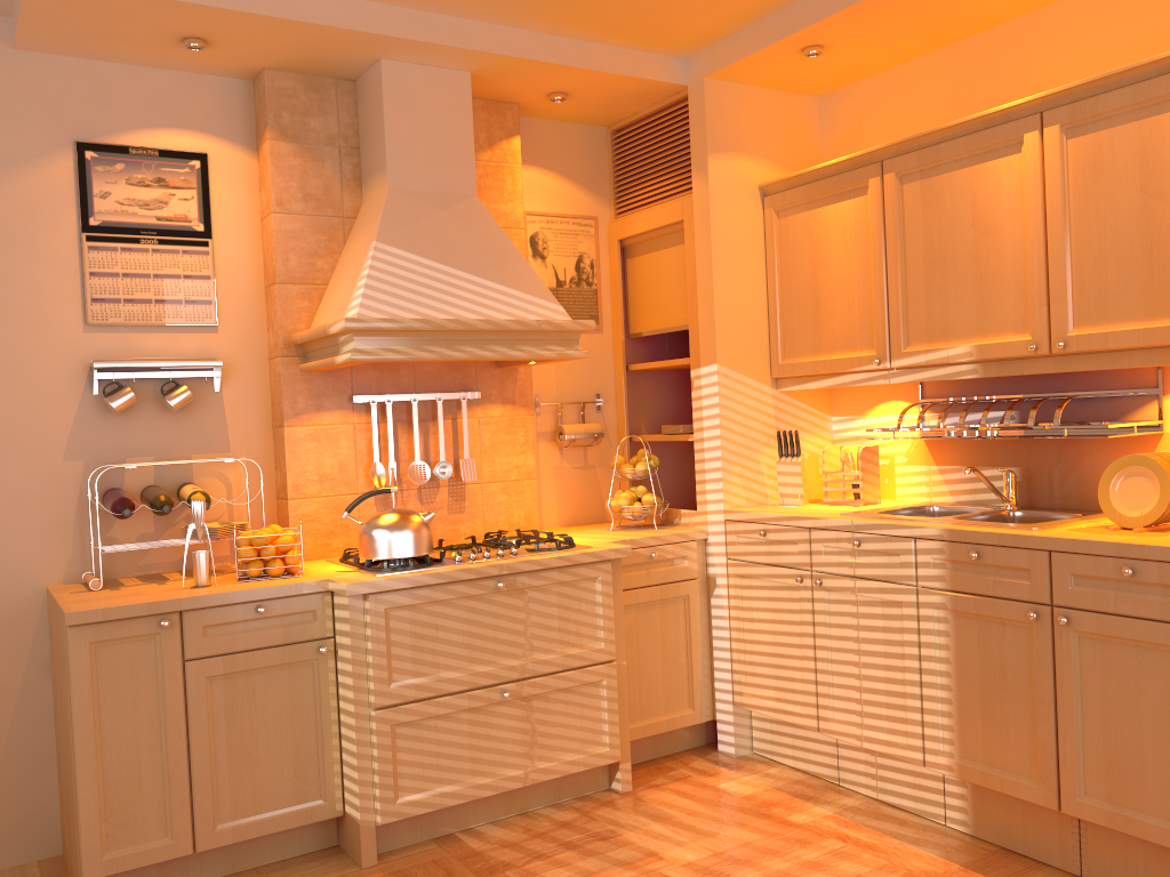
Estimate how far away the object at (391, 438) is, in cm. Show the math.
Endpoints: (389, 400), (393, 486)
True size ~ 31.7 cm
Apparent size = sqrt((393 - 389)**2 + (486 - 400)**2) = 86 px
Focal length ~ 1010 px
Distance = focal length * true size / apparent size = 1010 * 31.7 / 86 = 372.3 cm
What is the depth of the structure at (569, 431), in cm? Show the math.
Endpoints: (535, 396), (599, 443)
True size ~ 33.5 cm
Apparent size = sqrt((599 - 535)**2 + (443 - 396)**2) = 79 px
Distance = focal length * true size / apparent size = 1010 * 33.5 / 79 = 428.3 cm
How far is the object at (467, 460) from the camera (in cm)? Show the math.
Endpoints: (461, 399), (471, 482)
True size ~ 31.8 cm
Apparent size = sqrt((471 - 461)**2 + (482 - 399)**2) = 84 px
Distance = focal length * true size / apparent size = 1010 * 31.8 / 84 = 382.4 cm
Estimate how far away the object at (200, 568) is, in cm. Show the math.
Endpoints: (199, 549), (203, 586)
True size ~ 11.4 cm
Apparent size = sqrt((203 - 199)**2 + (586 - 549)**2) = 37 px
Distance = focal length * true size / apparent size = 1010 * 11.4 / 37 = 311.2 cm
